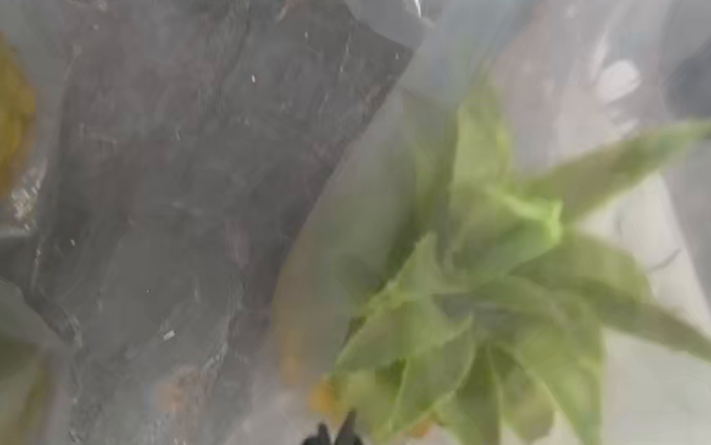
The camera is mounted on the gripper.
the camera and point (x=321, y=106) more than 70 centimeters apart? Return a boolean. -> false
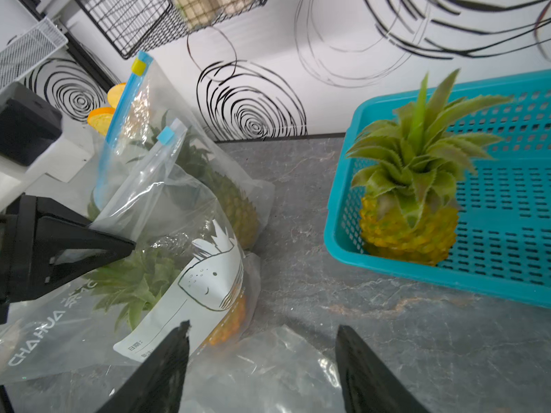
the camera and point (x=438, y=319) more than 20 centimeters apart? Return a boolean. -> true
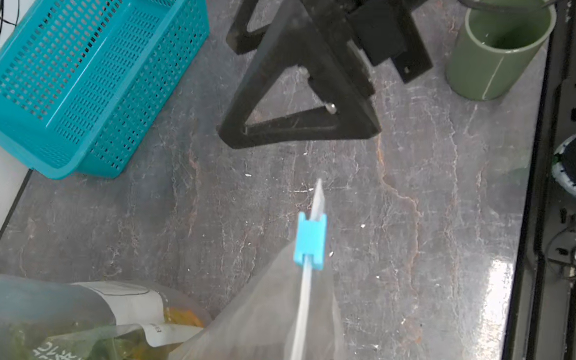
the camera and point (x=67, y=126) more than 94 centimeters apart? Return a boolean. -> false
